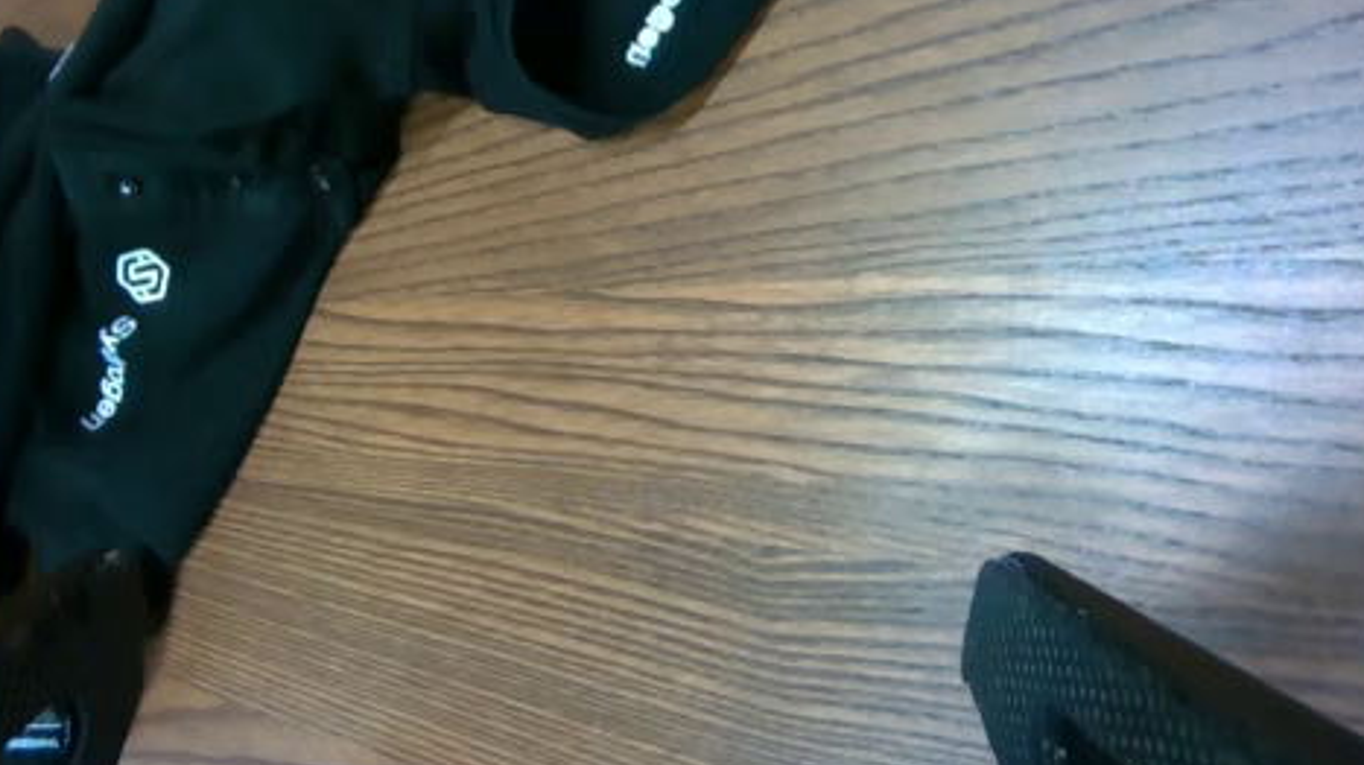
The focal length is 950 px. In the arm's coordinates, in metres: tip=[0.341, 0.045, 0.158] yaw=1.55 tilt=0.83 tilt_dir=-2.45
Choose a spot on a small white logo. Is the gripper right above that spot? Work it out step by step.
Small white logo: at (138, 267)
Spot straight below the gripper: (960, 490)
Gap right in the image: about -0.302 m
Gap up in the image: about 0.076 m
Image right, in the arm's axes = (cos(yaw), sin(yaw)) = (cos(1.55), sin(1.55)) = (0.021, 1.000)
Image up, in the arm's axes = (-sin(yaw), cos(yaw)) = (-1.000, 0.021)
Move = gap right * image right + gap up * image up = -0.302 * (0.021, 1.000) + 0.076 * (-1.000, 0.021) = (-0.082, -0.300) m
Target = tip + move = (0.341, 0.045) + (-0.082, -0.300) = (0.259, -0.255) m
Length of the move = sqrt((-0.082)^2 + (-0.300)^2) = 0.311 m
Lined up (within 0.02 m)? 0.311 >= 0.02, so no
